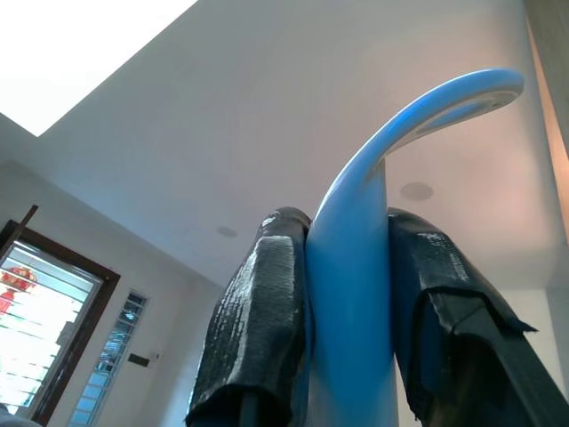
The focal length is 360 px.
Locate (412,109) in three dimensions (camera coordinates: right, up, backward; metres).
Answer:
(0.028, 0.022, -0.078)

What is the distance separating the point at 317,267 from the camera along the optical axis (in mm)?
77

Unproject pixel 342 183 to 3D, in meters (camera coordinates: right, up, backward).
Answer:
(0.013, 0.006, -0.079)

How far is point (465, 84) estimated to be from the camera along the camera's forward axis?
75 millimetres

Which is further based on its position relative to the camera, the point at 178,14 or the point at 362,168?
the point at 178,14

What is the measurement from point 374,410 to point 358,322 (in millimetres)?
19

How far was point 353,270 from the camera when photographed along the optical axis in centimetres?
7.5

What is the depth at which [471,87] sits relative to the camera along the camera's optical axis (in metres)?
0.075

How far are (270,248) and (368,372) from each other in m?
0.034

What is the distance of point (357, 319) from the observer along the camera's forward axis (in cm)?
7.4

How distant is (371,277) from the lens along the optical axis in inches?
2.96

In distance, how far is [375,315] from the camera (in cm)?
7.5

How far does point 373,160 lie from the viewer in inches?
3.09

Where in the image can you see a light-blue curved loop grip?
(418, 132)

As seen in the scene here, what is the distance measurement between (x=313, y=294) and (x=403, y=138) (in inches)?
1.56

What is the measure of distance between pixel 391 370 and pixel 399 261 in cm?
2.5

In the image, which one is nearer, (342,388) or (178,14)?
(342,388)

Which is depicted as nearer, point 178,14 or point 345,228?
point 345,228
